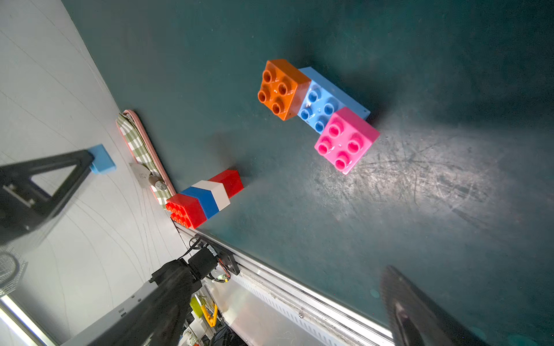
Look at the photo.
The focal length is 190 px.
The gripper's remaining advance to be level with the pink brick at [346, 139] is 6.7 centimeters.
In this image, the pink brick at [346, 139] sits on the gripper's right.
